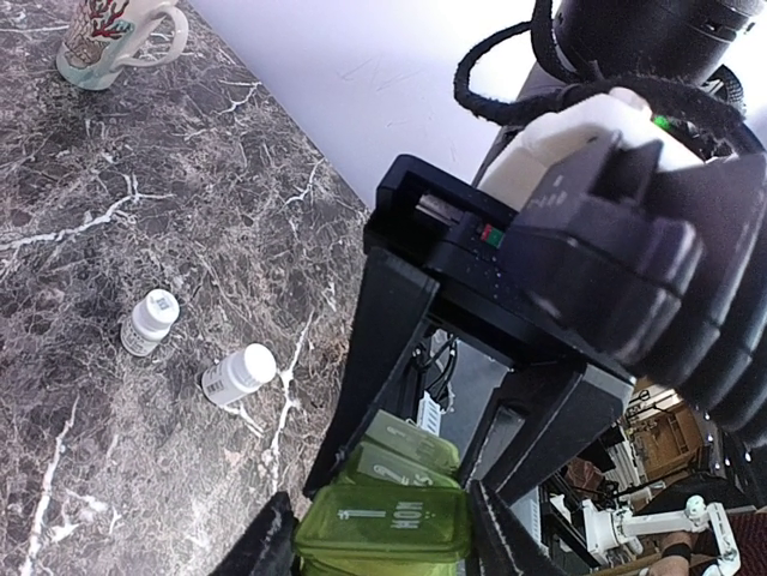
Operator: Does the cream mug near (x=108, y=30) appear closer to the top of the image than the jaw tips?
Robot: Yes.
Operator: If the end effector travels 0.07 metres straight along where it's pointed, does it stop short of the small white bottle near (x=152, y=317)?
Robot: Yes.
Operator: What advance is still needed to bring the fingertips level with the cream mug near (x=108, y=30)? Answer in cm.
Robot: Around 27.0 centimetres.
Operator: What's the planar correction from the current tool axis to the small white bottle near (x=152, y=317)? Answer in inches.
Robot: Left by 5.6 inches, down by 1.0 inches.
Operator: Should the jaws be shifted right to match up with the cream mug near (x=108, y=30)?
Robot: No.
